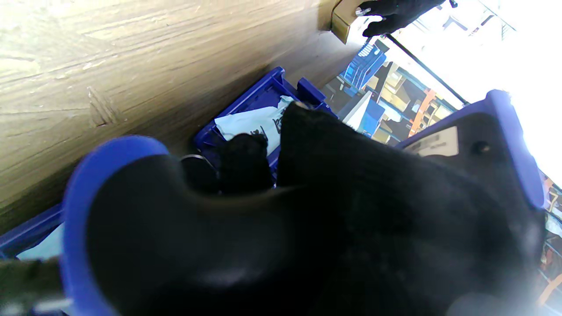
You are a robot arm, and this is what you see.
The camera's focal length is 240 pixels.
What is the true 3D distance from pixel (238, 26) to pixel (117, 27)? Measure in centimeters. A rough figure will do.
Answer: 13cm
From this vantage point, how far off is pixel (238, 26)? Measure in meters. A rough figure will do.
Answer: 0.27m
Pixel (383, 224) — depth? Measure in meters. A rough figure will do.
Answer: 0.07m
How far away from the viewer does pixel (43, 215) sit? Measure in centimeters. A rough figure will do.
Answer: 22cm
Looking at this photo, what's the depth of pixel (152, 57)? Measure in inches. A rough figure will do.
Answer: 8in
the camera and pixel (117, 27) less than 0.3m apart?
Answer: yep
